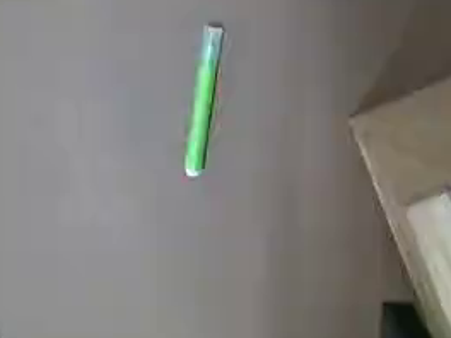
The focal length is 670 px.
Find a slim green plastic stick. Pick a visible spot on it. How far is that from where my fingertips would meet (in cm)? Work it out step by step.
Where the fingertips would meet: at (190, 311), depth ≈ 15.6 cm
Slim green plastic stick: at (212, 34), depth ≈ 56.5 cm
Ahead = object depth − fingertip depth = 56.5 − 15.6 = 40.9 cm
Right of the fingertips ≈ -0.2 cm
Down from the fingertips ≈ -10.3 cm
Distance = √(ahead² + right² + down²) = √(40.9² + (-0.2)² + (-10.3)²) = 42.2 cm
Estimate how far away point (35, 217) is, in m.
0.61
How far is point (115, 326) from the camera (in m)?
0.62
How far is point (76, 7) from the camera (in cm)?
56.7
